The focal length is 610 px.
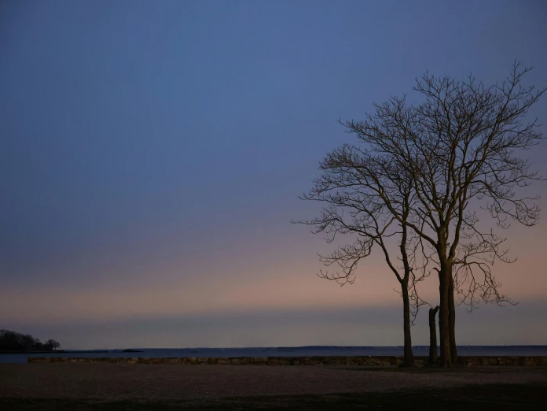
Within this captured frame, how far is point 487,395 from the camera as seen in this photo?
493 inches

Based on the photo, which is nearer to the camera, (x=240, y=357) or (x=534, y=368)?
(x=534, y=368)

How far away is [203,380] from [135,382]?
1.68m

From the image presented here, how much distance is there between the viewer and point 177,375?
54.5 feet

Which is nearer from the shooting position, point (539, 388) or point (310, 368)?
point (539, 388)

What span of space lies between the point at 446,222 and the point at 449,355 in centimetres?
469

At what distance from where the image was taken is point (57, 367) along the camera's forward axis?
20.4 meters

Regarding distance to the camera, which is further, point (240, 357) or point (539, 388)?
point (240, 357)

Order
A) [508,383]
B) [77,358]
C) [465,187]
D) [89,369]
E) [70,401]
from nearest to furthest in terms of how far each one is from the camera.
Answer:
[70,401] < [508,383] < [89,369] < [465,187] < [77,358]

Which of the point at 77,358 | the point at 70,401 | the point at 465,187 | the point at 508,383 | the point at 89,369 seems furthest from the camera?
the point at 77,358

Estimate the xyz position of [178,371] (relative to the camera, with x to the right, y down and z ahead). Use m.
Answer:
(-2.78, 4.82, 17.81)

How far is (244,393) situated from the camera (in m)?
13.0

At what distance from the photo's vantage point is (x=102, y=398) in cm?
1249

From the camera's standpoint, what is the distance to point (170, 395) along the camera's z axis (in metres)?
12.8

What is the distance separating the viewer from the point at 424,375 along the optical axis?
1705cm

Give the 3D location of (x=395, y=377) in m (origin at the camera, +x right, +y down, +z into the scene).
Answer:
(3.23, 4.54, 16.07)

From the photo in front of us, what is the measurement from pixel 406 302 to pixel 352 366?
332 cm

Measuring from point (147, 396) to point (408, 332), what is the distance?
12.8 m

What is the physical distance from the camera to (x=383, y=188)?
23.4 m

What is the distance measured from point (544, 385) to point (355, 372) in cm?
514

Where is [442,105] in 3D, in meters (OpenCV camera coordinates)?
(6.25, -3.67, 22.40)

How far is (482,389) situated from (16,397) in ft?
33.0

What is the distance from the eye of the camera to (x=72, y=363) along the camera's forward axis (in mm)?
22211
